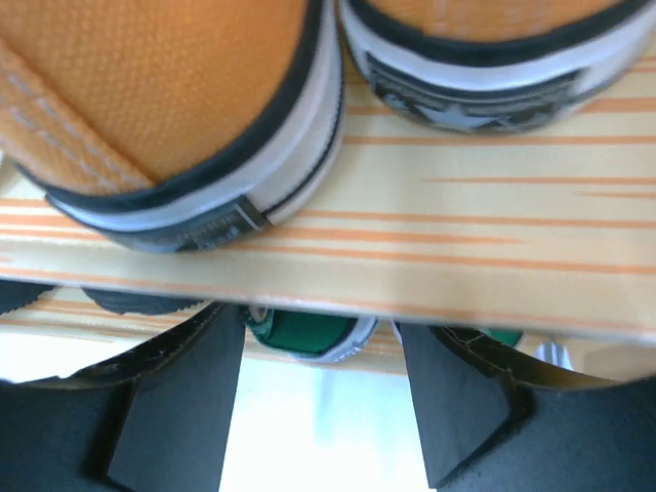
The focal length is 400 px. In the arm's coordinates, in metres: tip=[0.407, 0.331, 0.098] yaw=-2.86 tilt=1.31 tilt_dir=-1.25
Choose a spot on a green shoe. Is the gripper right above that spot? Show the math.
Green shoe: pixel (322, 338)
Where the gripper would land: (323, 292)
Gap right in the picture ≈ -0.002 m
Gap up in the picture ≈ -0.015 m
Picture right, in the arm's axes = (cos(yaw), sin(yaw)) = (cos(-2.86), sin(-2.86)) = (-0.961, -0.278)
Picture up, in the arm's axes = (-sin(yaw), cos(yaw)) = (0.278, -0.961)
Move = gap right × picture right + gap up × picture up = -0.002 × (-0.961, -0.278) + (-0.015) × (0.278, -0.961) = (-0.002, 0.015) m
Target = tip + move = (0.407, 0.331) + (-0.002, 0.015) = (0.405, 0.346) m
Distance to move = √((-0.002)² + 0.015²) = 0.015 m
Lined up (within 0.02 m)? 0.015 < 0.02, so yes
